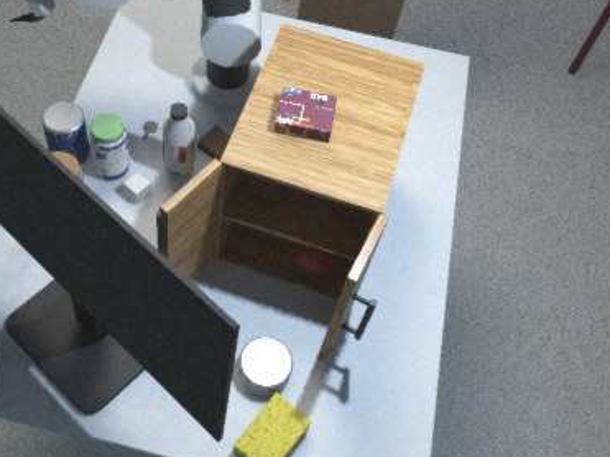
Find the real distance, not the image one, between the monitor seen at (78, 258) and the box seen at (306, 114).
a) 0.39m
b) 0.27m
c) 0.19m
a
Say which is nearer to the lens: point (212, 56) or the box seen at (306, 114).
a) point (212, 56)
b) the box seen at (306, 114)
b
I'd like the distance from the camera to the bottle seen at (178, 142).
a) 0.14m
b) 1.33m
c) 0.63m
d) 0.30m
b
Depth order question: does the sponge seen at (272, 436) come after the monitor seen at (78, 258) going away from the camera?
a) Yes
b) No
a
Which has the lower depth value, point (207, 99) or point (275, 369)?
a) point (207, 99)
b) point (275, 369)
b
For point (181, 288) and point (318, 268), whose distance to the camera is larger?
a) point (181, 288)
b) point (318, 268)
b
